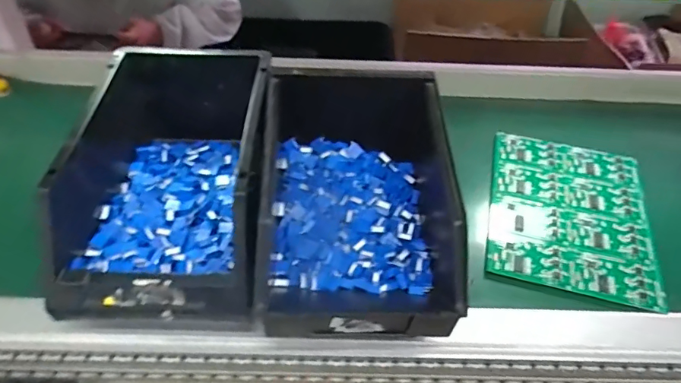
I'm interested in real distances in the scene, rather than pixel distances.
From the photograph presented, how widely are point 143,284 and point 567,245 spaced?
1.265 feet

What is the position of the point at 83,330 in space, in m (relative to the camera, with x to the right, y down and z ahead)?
(-0.205, 0.111, 0.383)

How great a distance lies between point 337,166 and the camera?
47.3cm

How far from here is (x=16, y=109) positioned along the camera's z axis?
57.9cm

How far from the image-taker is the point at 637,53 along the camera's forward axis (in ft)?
5.638

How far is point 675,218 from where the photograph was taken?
0.723 m

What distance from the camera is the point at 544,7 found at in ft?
6.281

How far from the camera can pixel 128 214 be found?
0.437 metres

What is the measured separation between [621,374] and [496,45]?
146.1cm

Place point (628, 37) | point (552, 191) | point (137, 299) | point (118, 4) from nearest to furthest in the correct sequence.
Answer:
1. point (137, 299)
2. point (552, 191)
3. point (118, 4)
4. point (628, 37)

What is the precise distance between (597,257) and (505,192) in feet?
0.356

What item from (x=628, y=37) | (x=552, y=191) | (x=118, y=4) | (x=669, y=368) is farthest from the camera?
(x=628, y=37)

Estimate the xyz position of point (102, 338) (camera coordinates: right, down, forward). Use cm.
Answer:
(-19.2, 11.8, 38.7)

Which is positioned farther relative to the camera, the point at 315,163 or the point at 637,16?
the point at 637,16

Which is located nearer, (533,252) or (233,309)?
(233,309)

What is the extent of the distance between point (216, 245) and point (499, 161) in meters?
0.324

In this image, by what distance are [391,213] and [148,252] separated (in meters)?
0.219

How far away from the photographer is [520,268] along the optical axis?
1.468 feet

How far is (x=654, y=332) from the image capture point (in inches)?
16.36

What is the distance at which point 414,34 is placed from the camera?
1.629 metres

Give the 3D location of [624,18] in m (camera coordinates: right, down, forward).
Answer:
(1.052, -0.641, 1.779)

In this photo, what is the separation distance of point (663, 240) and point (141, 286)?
745 mm
